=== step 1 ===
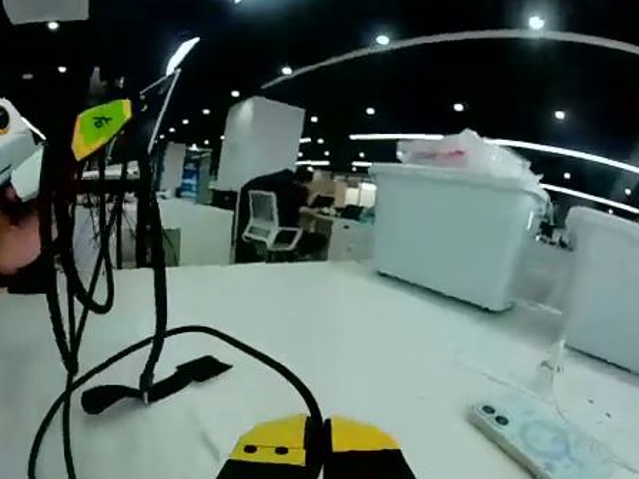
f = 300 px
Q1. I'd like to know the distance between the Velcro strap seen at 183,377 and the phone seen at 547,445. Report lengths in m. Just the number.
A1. 0.32

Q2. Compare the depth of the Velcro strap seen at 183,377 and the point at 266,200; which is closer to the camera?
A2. Velcro strap seen at 183,377

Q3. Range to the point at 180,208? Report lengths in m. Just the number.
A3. 1.93

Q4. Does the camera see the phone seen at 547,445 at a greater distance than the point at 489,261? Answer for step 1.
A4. No

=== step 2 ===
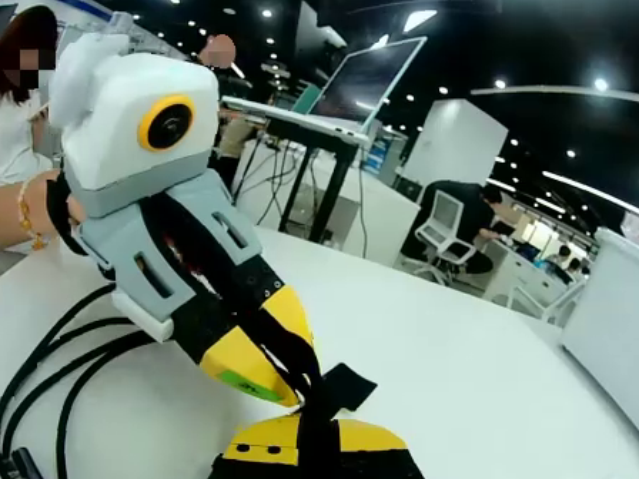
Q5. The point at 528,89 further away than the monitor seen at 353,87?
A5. Yes

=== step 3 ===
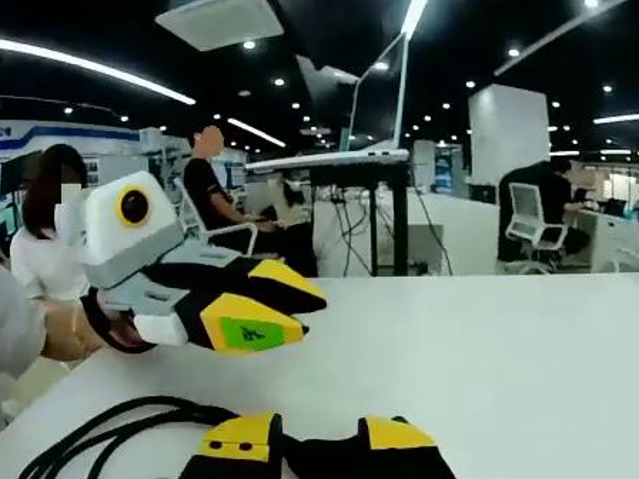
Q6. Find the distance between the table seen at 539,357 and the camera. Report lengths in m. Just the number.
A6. 0.19

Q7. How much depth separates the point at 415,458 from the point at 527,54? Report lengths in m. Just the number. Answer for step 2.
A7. 2.16

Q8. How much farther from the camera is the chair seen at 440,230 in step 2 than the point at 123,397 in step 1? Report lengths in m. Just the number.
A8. 2.81

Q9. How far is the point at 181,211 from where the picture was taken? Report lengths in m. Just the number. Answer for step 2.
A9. 0.15

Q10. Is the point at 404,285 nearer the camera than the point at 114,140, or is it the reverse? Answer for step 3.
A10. point at 404,285

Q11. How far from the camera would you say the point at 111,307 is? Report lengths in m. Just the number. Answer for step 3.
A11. 0.15

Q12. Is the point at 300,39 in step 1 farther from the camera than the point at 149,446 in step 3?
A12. Yes

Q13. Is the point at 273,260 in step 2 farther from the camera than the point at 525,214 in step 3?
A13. No

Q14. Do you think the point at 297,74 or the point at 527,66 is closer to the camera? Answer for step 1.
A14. point at 527,66

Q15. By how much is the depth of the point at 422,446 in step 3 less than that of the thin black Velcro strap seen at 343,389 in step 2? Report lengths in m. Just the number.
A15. 0.12

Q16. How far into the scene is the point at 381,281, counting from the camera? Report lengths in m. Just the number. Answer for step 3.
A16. 0.41

